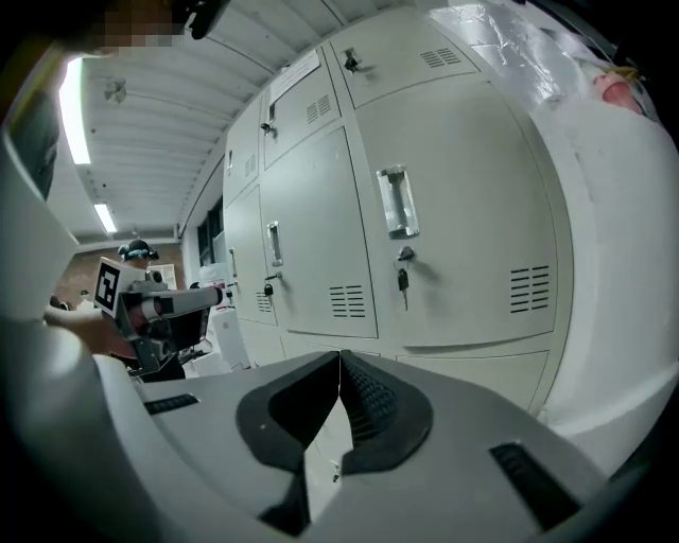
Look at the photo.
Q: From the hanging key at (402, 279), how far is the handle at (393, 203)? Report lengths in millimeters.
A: About 112 millimeters apart.
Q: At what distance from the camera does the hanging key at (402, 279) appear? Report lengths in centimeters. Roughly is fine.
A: Estimated at 18 centimeters.
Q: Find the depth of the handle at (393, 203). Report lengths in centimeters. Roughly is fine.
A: Estimated at 21 centimeters.
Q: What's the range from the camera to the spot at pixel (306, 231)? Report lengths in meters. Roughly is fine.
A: Approximately 0.32 meters.
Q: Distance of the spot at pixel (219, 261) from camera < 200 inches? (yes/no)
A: Yes
